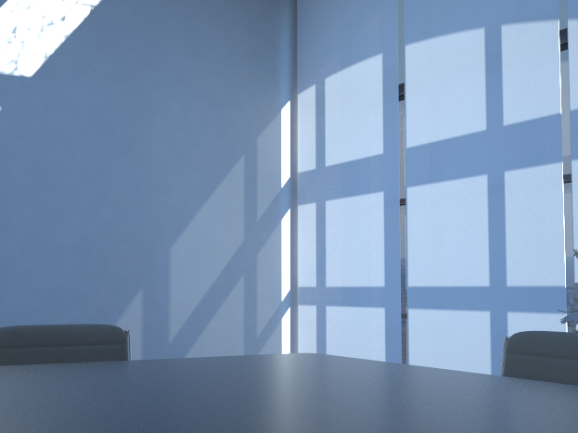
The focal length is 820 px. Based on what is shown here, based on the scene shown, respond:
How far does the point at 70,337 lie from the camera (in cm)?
292

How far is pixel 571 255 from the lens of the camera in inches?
188

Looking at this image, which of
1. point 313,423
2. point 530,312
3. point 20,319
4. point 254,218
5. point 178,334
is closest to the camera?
point 313,423

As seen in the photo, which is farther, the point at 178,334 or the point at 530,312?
the point at 178,334

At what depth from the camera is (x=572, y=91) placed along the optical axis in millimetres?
4138

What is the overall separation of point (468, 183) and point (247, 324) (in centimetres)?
215

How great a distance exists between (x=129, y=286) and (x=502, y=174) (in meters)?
2.62

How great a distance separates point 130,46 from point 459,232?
2.66 m

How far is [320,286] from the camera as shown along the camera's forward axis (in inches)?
235

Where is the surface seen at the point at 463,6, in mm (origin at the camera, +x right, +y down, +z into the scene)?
(1011, -1222, 4832)

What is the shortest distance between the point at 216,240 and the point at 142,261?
1.97ft

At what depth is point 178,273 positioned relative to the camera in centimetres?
583

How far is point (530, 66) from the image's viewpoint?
172 inches

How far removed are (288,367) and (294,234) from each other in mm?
3856

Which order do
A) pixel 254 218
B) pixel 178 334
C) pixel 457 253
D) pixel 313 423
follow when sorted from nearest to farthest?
pixel 313 423
pixel 457 253
pixel 178 334
pixel 254 218

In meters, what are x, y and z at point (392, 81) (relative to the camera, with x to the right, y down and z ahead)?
(0.67, -0.88, 5.36)

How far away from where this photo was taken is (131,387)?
79.0 inches

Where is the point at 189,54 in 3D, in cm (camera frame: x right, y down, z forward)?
(-73, -119, 601)

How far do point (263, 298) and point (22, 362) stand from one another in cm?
345

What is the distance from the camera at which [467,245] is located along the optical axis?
15.5 feet

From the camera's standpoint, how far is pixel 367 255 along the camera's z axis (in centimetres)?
550

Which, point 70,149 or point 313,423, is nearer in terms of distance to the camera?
point 313,423
